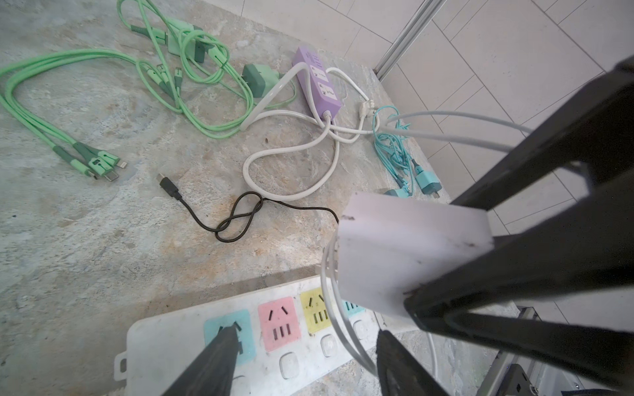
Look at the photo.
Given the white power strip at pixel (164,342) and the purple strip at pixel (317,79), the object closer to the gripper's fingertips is the white power strip.
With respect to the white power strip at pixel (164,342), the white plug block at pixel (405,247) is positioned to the right in the frame.
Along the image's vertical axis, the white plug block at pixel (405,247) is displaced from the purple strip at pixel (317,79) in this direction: down.
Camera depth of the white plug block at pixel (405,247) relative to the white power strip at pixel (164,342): closer.
